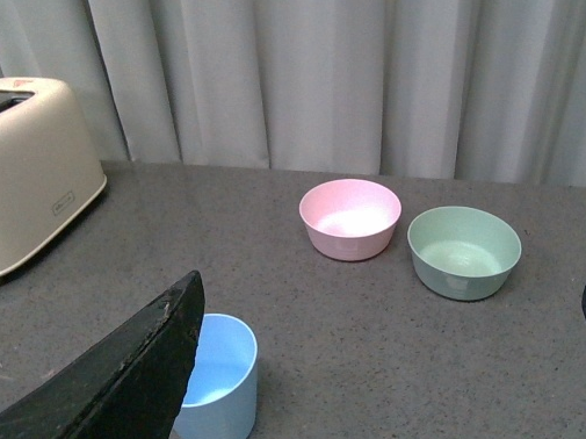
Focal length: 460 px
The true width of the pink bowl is eleven centimetres.
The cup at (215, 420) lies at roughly thirty centimetres from the camera.
